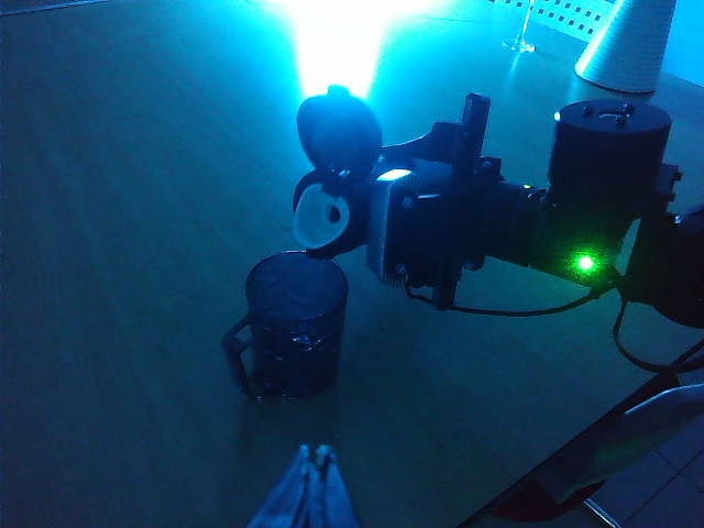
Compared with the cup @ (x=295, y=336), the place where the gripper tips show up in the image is lower.
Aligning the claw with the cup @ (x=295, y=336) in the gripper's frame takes 4.1 cm to the left and 14.3 cm down.
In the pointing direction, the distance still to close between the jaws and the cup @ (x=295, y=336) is 23.0 cm.
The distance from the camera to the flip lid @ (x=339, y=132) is 32.2 cm.
